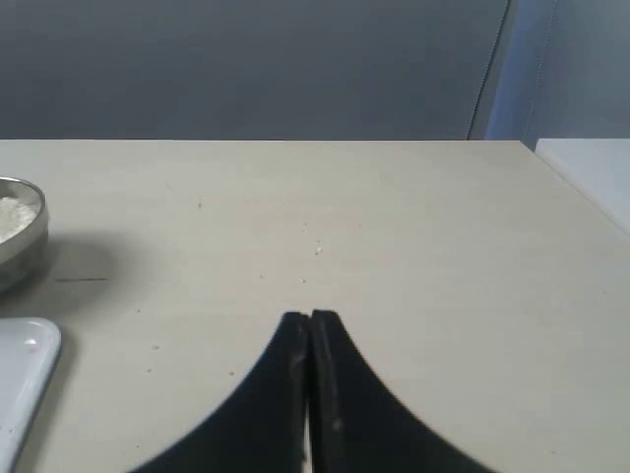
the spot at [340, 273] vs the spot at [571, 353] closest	spot at [571, 353]
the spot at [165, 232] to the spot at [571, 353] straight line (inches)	14
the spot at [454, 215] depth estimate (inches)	21
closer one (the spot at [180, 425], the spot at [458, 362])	spot at [180, 425]
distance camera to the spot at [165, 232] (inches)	19
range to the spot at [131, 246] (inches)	18
